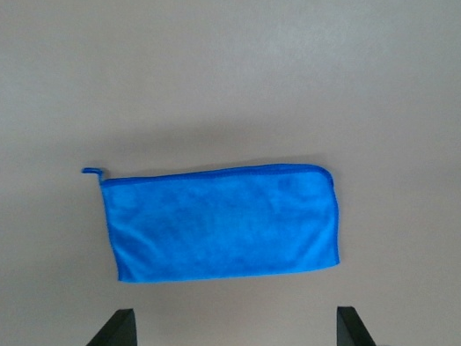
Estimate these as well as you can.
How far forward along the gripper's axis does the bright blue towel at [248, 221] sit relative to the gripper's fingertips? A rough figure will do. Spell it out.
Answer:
Two hundred seventy-six millimetres
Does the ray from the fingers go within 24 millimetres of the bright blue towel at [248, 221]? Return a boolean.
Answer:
True
